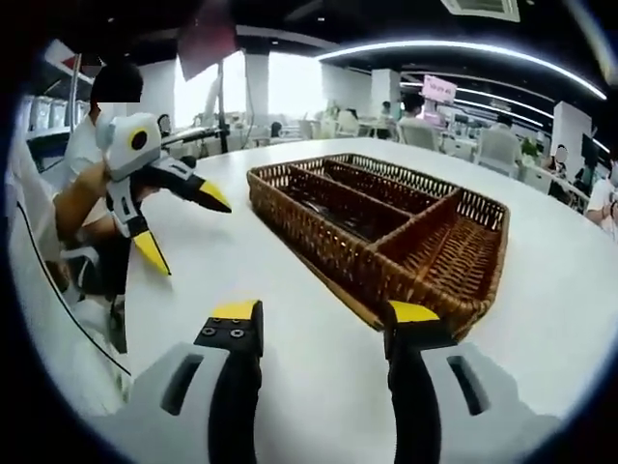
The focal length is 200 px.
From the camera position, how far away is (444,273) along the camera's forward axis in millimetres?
179

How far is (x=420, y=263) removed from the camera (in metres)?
0.194

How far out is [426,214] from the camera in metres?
0.199

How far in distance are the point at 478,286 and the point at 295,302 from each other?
0.182 metres

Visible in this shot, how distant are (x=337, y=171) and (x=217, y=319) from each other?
13.55 inches

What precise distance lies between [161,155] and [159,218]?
0.118 meters

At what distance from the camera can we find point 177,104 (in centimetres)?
261.7

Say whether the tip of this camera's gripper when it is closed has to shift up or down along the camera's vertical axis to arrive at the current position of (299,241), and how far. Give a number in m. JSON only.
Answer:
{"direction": "up", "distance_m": 0.029}

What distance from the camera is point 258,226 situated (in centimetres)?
26.1

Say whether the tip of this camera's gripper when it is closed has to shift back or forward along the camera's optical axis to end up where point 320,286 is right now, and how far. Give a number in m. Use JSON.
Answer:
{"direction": "forward", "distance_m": 0.046}

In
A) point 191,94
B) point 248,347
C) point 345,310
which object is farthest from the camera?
point 191,94

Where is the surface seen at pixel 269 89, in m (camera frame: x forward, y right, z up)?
(3.580, -1.014, 2.627)

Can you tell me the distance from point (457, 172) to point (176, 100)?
13.564 feet

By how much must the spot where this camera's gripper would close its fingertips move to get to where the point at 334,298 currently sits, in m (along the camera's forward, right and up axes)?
(0.035, 0.002, -0.014)

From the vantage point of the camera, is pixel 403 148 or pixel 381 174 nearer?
pixel 381 174

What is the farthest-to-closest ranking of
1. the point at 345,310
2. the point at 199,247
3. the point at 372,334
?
the point at 199,247 → the point at 345,310 → the point at 372,334

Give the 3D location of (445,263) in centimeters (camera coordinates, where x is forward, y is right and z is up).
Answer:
(19.2, 14.1, -5.3)

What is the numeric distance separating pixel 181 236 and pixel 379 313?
25.4 cm

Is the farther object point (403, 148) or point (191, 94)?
point (191, 94)

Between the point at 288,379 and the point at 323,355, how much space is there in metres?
0.030

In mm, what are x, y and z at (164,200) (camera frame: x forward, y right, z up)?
(333, -317, 32)

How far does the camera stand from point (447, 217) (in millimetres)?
271

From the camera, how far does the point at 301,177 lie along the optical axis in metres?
0.335

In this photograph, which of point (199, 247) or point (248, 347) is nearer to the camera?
point (248, 347)

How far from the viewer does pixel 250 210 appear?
0.994 ft

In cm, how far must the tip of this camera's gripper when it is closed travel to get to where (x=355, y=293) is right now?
3.9

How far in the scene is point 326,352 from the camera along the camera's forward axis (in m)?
0.117
